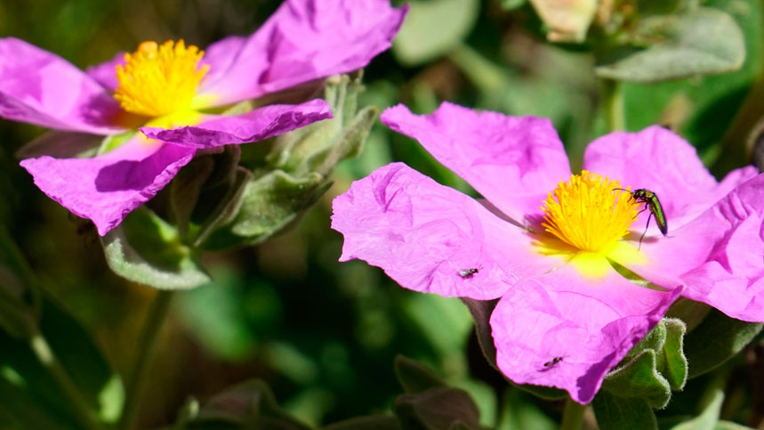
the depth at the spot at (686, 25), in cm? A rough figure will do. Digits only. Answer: 17
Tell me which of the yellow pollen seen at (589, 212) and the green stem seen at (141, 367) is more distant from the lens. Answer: green stem
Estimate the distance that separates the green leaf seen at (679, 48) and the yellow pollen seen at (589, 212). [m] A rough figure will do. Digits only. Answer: 0.04
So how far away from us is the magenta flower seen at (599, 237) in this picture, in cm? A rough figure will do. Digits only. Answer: 14
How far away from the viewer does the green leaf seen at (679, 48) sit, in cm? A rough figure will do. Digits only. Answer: 17
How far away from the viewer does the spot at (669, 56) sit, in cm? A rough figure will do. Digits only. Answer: 17
